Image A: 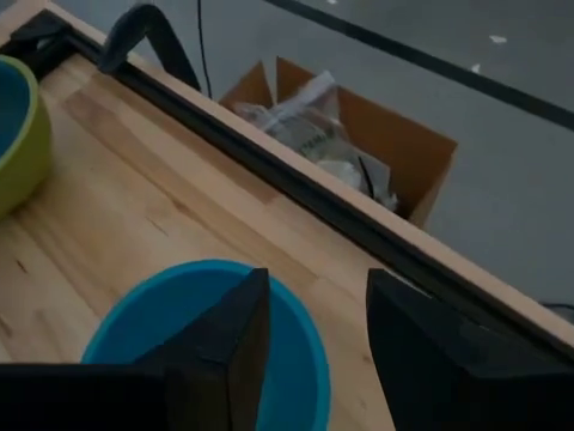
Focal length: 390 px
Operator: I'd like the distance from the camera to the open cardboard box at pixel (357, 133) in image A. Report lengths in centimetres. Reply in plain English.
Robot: The depth is 57.8 cm.
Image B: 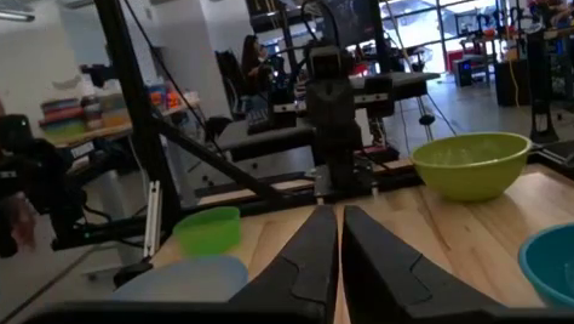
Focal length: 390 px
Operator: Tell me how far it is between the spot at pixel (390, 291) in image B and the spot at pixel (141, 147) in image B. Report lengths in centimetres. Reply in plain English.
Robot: Just about 78.3 cm.
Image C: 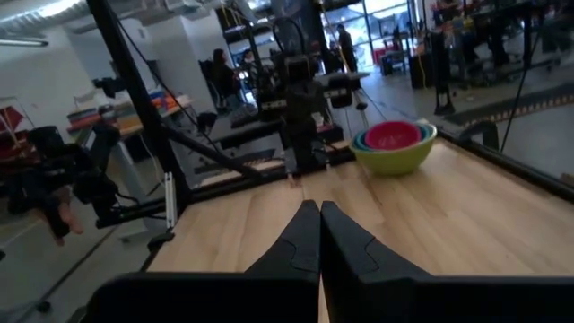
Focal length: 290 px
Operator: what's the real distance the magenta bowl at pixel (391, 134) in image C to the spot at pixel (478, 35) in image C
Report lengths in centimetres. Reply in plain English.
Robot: The distance is about 419.2 cm.
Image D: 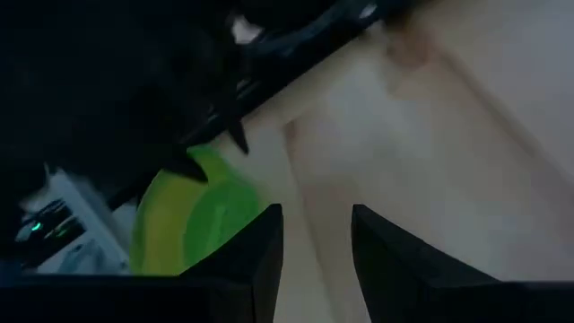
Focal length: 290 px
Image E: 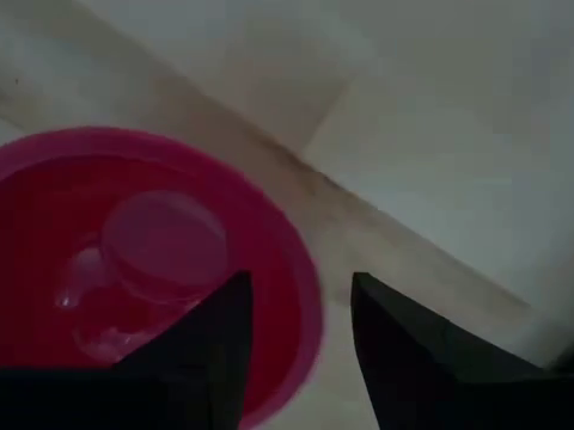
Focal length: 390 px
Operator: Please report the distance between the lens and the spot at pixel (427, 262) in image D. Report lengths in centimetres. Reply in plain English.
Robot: 6.1 cm, roughly.
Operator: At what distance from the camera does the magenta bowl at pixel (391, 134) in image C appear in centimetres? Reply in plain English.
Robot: About 68.0 cm from the camera.
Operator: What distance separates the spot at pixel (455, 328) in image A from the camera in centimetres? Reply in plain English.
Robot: I'd say 6.9 cm.
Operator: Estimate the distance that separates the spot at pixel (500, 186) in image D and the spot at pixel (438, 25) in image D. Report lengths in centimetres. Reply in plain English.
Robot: Roughly 11.3 cm.
